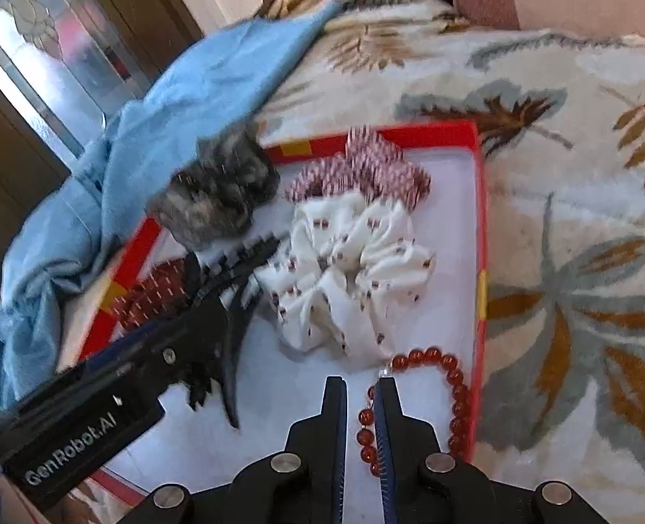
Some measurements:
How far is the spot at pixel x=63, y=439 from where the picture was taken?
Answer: 7.8 cm
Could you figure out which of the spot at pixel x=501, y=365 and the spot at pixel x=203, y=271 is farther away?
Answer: The spot at pixel x=203, y=271
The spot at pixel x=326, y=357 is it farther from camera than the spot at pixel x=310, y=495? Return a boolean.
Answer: True
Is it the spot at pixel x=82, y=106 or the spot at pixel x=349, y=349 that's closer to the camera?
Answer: The spot at pixel x=349, y=349
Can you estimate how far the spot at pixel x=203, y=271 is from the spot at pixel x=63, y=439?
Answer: 12.4 cm
